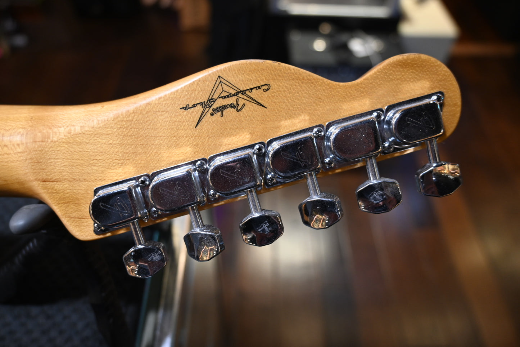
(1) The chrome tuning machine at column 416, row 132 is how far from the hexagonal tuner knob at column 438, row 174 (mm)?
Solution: 19 mm
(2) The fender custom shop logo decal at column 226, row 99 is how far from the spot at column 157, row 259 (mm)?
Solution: 70 mm
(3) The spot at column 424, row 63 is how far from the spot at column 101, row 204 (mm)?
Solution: 142 mm
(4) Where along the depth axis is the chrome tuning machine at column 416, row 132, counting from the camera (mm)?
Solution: 212 mm
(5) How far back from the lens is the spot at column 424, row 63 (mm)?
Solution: 213 mm
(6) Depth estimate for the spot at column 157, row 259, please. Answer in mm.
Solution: 211 mm
